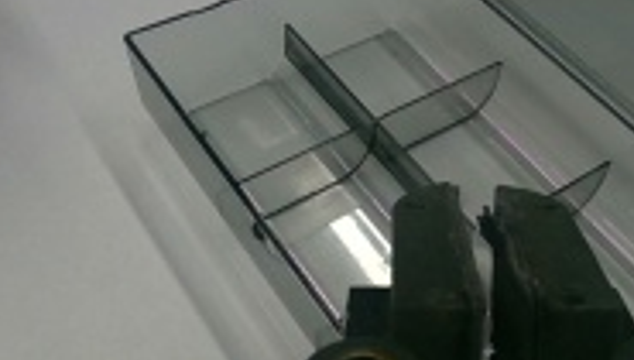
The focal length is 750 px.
> From the camera, how far is the point at column 323, row 180? Answer in inches. Reply in plain English.
Roughly 10.5 inches.
> From the camera, how far is the point at column 101, row 204? Answer in inches. Reply in plain English.
Roughly 10.6 inches.
> From the camera, how far is the point at column 46, row 94? Answer in inches. Reply in plain English.
Roughly 11.9 inches.
